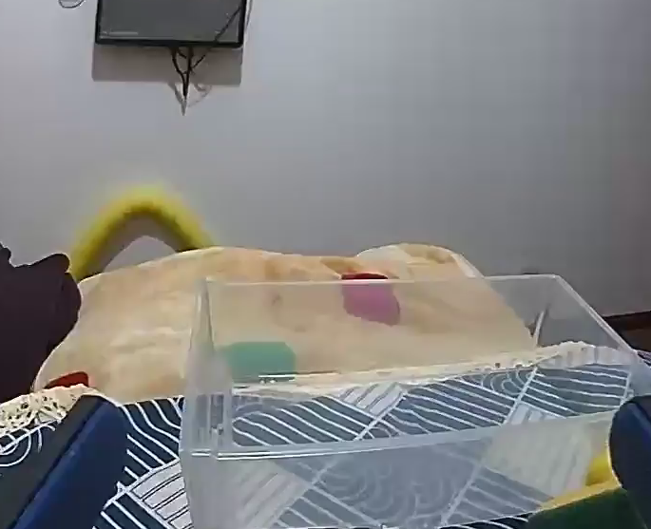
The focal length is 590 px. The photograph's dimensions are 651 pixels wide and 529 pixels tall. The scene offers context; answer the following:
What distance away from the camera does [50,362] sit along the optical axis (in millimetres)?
694

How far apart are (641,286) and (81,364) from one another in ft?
7.304

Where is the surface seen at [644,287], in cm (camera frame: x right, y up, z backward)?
(134.3, -10.9, -220.8)

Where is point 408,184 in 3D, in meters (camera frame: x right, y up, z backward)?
(0.254, 0.246, -1.778)

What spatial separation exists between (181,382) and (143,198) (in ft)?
3.489

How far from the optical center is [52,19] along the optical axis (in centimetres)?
135.7

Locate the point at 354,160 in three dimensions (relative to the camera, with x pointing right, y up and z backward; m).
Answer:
(0.086, 0.306, -1.708)

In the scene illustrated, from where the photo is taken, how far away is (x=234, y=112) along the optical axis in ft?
5.162

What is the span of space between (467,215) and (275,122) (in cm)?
69.8

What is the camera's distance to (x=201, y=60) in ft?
4.924

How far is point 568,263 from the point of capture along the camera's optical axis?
2.048 m

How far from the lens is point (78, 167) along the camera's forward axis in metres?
1.511

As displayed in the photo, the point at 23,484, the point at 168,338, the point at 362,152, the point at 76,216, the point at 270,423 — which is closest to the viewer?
the point at 23,484

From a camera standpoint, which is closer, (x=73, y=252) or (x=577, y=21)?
(x=73, y=252)

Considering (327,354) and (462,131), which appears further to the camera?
(462,131)

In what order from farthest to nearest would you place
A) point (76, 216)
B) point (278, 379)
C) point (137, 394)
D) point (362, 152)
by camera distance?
1. point (362, 152)
2. point (76, 216)
3. point (137, 394)
4. point (278, 379)

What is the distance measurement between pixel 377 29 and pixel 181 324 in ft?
3.898

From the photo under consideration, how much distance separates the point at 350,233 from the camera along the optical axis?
178.3 centimetres

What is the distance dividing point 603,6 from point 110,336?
189.4 centimetres

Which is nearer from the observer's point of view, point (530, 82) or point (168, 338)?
point (168, 338)

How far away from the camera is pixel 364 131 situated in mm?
1685

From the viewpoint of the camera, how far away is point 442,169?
1788 millimetres

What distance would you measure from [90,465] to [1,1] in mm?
1644
